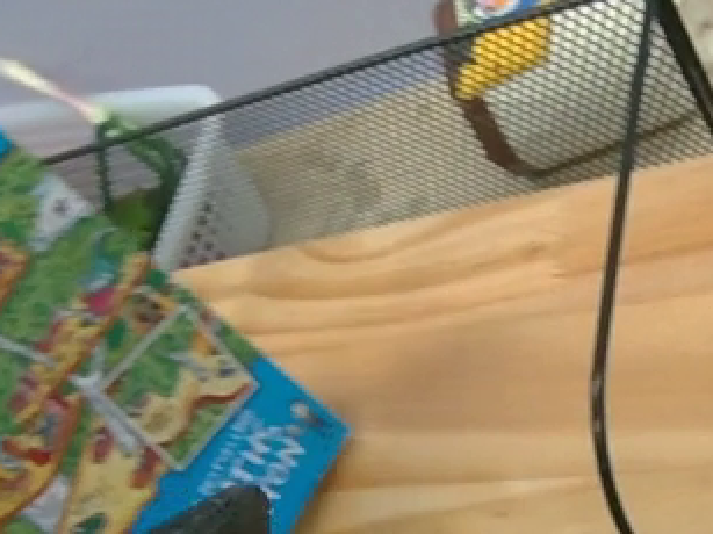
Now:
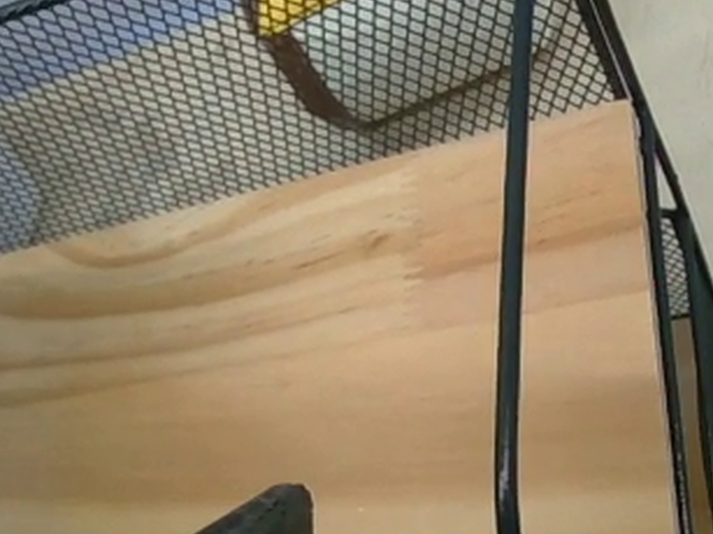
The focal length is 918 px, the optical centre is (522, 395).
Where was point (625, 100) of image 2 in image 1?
out of view
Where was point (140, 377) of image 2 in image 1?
[355, 341]
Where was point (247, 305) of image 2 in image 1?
[436, 292]
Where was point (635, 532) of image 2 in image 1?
[701, 460]
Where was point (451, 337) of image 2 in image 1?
[582, 319]
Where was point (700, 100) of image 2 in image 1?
out of view
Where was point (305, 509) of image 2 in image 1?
on the gripper
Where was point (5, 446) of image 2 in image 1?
hidden
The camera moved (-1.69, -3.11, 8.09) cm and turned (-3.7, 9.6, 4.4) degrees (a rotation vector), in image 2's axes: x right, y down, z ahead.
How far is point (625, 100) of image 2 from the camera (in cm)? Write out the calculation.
Match in image 1: out of view, so can't triangulate
Estimated depth: about 23.4 cm
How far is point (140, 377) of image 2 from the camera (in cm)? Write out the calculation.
Match in image 1: (355, 341)
Lens distortion: small
Without the rotation = (355, 341) rotated by (3.7, -9.6, -4.4) degrees = (182, 297)
Shift in y = 297 - 377 = -80 px
Pixels from centre = 297 - 395 = -98 px
Depth = (focal length * move down - pixels from centre * move ahead) / shift = (918 * (-3.11) - (-98) * 8.09) / (-80) = (-2854.98 - (-792.82)) / (-80) = -2062.16 / (-80) = 25.8 cm
